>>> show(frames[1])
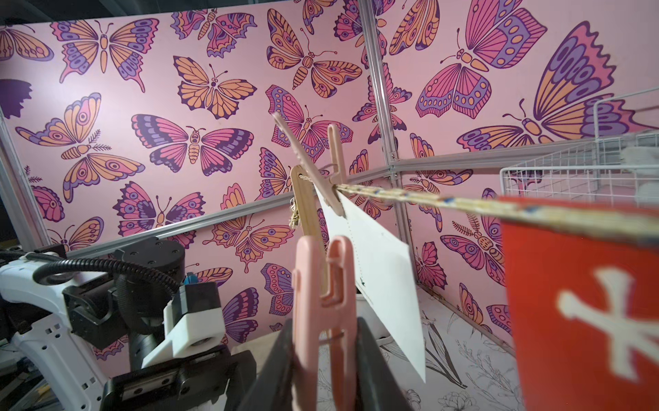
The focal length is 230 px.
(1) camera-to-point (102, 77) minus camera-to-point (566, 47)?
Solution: about 28.6 cm
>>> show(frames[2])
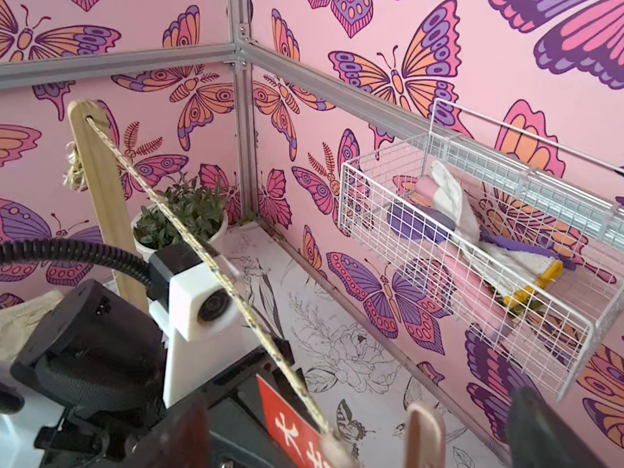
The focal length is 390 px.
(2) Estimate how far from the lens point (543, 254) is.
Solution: about 34.4 cm
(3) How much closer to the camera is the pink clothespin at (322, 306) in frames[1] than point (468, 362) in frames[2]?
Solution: 54.2 cm
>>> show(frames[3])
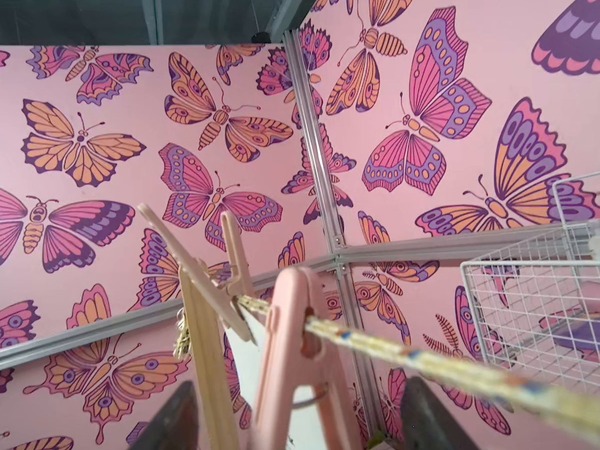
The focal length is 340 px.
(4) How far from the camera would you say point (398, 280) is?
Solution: about 67.3 cm
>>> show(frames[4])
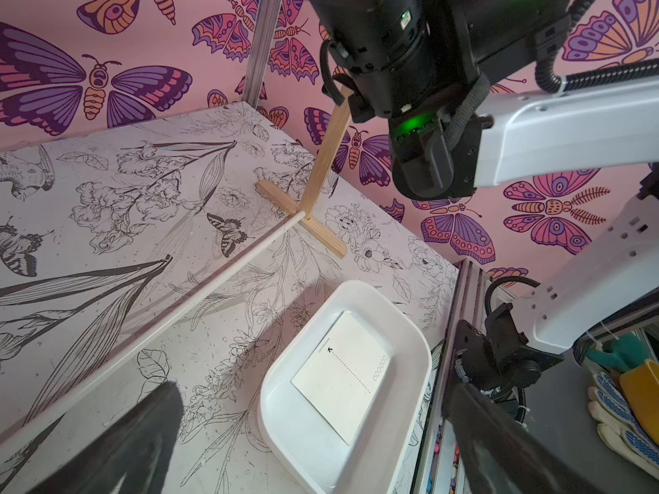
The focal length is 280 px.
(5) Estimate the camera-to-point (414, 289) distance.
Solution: about 57.3 cm
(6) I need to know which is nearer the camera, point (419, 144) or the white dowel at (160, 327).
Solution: point (419, 144)
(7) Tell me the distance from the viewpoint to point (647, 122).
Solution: about 19.6 cm
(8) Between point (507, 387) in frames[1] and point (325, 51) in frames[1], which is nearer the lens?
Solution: point (507, 387) in frames[1]
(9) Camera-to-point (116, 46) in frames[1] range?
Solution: about 61.3 cm
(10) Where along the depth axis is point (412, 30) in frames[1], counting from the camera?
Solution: about 58.7 cm
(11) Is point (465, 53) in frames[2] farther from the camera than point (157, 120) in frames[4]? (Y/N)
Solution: N
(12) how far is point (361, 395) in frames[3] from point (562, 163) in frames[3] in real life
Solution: about 65.2 cm
